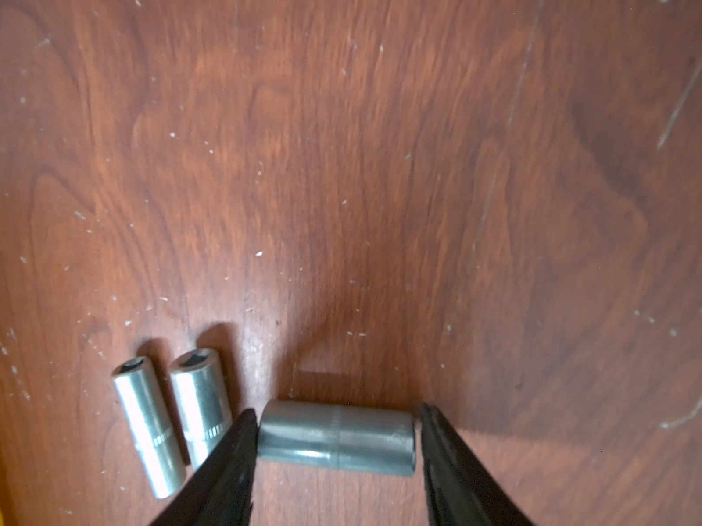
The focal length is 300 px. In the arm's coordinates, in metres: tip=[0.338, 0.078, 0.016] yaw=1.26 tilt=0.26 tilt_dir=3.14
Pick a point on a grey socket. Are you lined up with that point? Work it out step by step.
Grey socket: at (335, 437)
Going straight down, the gripper lands at: (347, 428)
Offset right in the image ≈ -0.003 m
Offset up in the image ≈ 0.002 m
Image right, in the arm's axes = (cos(yaw), sin(yaw)) = (cos(1.26), sin(1.26)) = (0.306, 0.952)
Image up, in the arm's axes = (-sin(yaw), cos(yaw)) = (-0.952, 0.306)
Move = offset right · image right + offset up · image up = -0.003 · (0.306, 0.952) + 0.002 · (-0.952, 0.306) = (-0.003, -0.002) m
New position = tip + move = (0.338, 0.078) + (-0.003, -0.002) = (0.335, 0.076) m
Length of the move = √((-0.003)² + (-0.002)²) = 0.004 m
Lined up (within 0.02 m)? 0.004 < 0.02, so yes
